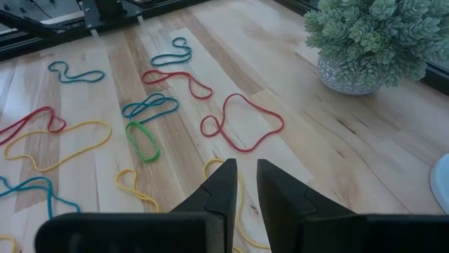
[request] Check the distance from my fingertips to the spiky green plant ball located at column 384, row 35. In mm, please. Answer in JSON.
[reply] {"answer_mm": 215}
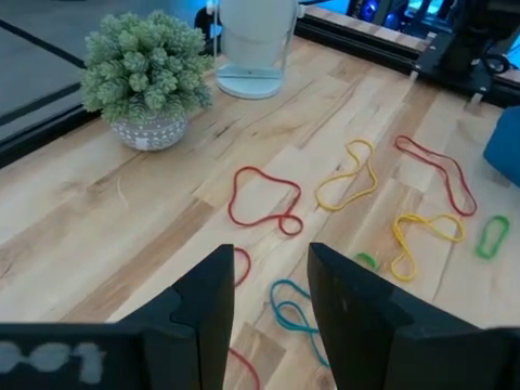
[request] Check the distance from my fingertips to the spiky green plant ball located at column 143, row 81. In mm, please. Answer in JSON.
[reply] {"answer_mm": 285}
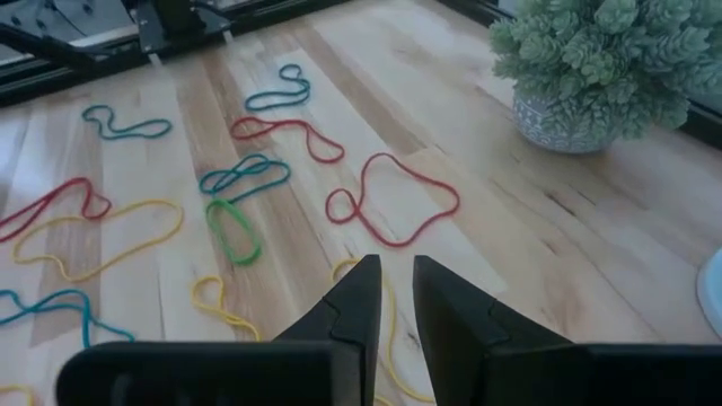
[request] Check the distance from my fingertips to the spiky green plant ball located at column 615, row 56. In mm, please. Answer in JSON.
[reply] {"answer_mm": 215}
